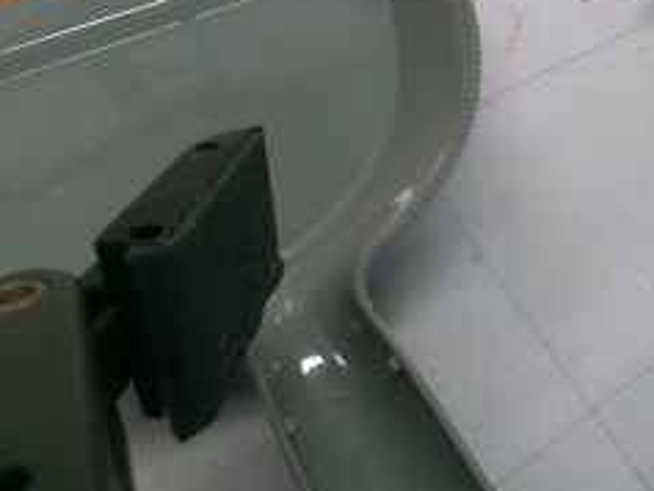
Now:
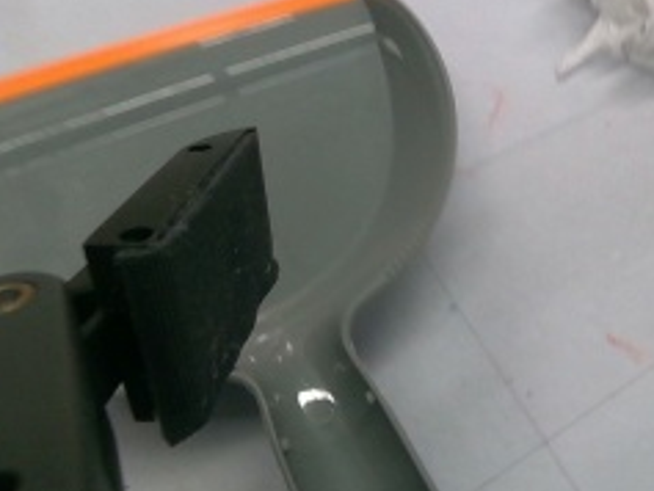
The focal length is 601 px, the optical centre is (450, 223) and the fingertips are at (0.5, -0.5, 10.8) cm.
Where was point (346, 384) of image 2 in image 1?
[362, 348]
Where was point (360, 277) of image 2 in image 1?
[369, 222]
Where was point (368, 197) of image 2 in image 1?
[372, 134]
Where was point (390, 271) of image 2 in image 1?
[404, 218]
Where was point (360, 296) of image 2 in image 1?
[370, 246]
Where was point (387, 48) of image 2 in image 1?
out of view
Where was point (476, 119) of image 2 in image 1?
[493, 44]
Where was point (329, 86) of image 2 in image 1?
[319, 11]
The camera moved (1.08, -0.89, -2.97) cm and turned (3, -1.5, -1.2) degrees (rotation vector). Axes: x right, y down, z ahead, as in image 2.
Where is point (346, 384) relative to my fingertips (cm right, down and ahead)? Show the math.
Same point in image 1: (362, 348)
Lens distortion: small
With the camera's turn undone = (362, 348) rotated by (-3, 1.5, 1.2) degrees = (374, 379)
Parallax in x = 374 − 346 = 28 px
Pixels from centre = 374 − 450 = -76 px
Depth = (focal length × move right − pixels from centre × move ahead) / parallax = (601 × 1.08 − (-76) × (-2.97)) / 28 = (649.08 − 225.72) / 28 = 423.36 / 28 = 15.1 cm
Right of the camera = (x − centre x) × depth / focal length = (346 − 450) × 15.1 / 601 = -2.6 cm
Down from the camera = (y − centre y) × depth / focal length = (384 − 223) × 15.1 / 601 = 4.0 cm
Offset = (right, down, depth) − fingertips = (-2.6, 4.0, 15.1) − (0.5, -0.5, 10.8) = (-3.1, 4.5, 4.3) cm
If I closed now, would that point be between the fingertips? no
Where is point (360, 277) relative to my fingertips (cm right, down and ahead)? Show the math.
Same point in image 1: (369, 222)
Lens distortion: small
With the camera's turn undone = (369, 222) rotated by (-3, 1.5, 1.2) degrees = (385, 252)
Parallax in x = 385 − 360 = 25 px
Pixels from centre = 385 − 450 = -65 px
Depth = (focal length × move right − pixels from centre × move ahead) / parallax = (601 × 1.08 − (-65) × (-2.97)) / 25 = (649.08 − 193.05) / 25 = 456.03 / 25 = 18.2 cm
Right of the camera = (x − centre x) × depth / focal length = (360 − 450) × 18.2 / 601 = -2.7 cm
Down from the camera = (y − centre y) × depth / focal length = (277 − 223) × 18.2 / 601 = 1.6 cm
Offset = (right, down, depth) − fingertips = (-2.7, 1.6, 18.2) − (0.5, -0.5, 10.8) = (-3.2, 2.1, 7.4) cm
If I closed now, would that point be between the fingertips? no
